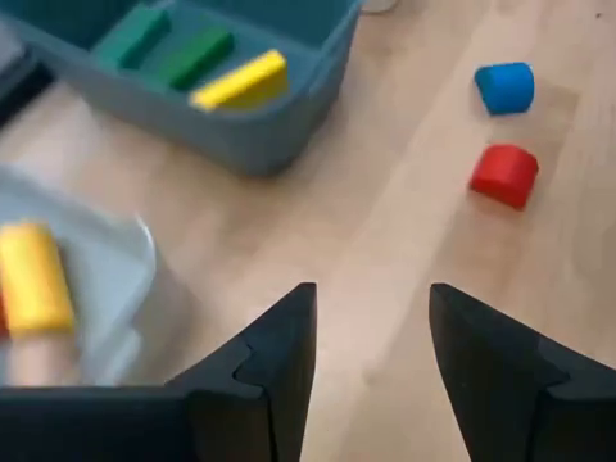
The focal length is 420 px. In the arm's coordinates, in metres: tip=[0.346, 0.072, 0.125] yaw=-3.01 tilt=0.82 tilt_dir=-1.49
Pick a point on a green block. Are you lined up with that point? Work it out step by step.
Green block: at (136, 34)
Where the gripper would land if it went straight down: (338, 378)
Error right in the image: about -0.150 m
Error up in the image: about 0.240 m
Image right, in the arm's axes = (cos(yaw), sin(yaw)) = (cos(-3.01), sin(-3.01)) = (-0.991, -0.131)
Image up, in the arm's axes = (-sin(yaw), cos(yaw)) = (0.131, -0.991)
Move = error right * image right + error up * image up = -0.150 * (-0.991, -0.131) + 0.240 * (0.131, -0.991) = (0.180, -0.218) m
Target = tip + move = (0.346, 0.072) + (0.180, -0.218) = (0.526, -0.146) m
Length of the move = sqrt(0.180^2 + (-0.218)^2) = 0.283 m
Lined up (within 0.02 m)? 0.283 >= 0.02, so no
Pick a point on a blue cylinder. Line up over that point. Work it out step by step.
Blue cylinder: at (503, 81)
Where the gripper would land if it went straight down: (338, 378)
Error right in the image: about 0.114 m
Error up in the image: about 0.193 m
Image right, in the arm's axes = (cos(yaw), sin(yaw)) = (cos(-3.01), sin(-3.01)) = (-0.991, -0.131)
Image up, in the arm's axes = (-sin(yaw), cos(yaw)) = (0.131, -0.991)
Move = error right * image right + error up * image up = 0.114 * (-0.991, -0.131) + 0.193 * (0.131, -0.991) = (-0.088, -0.206) m
Target = tip + move = (0.346, 0.072) + (-0.088, -0.206) = (0.258, -0.134) m
Length of the move = sqrt((-0.088)^2 + (-0.206)^2) = 0.224 m
Already lined up (within 0.02 m)? 0.224 >= 0.02, so no
